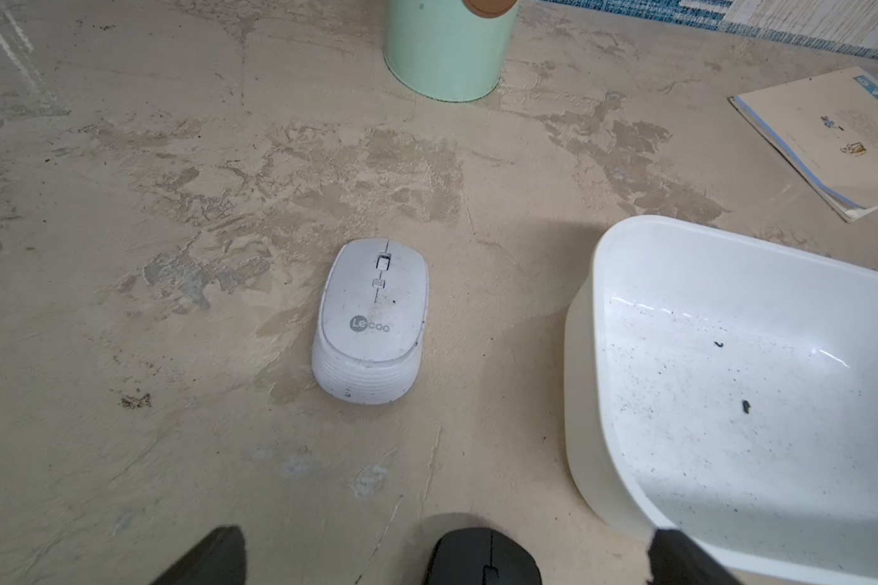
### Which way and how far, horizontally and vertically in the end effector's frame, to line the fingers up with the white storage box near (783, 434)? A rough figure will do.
Move 21cm to the right and 10cm down.

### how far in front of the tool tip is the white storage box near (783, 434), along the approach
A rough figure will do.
It's 14cm.

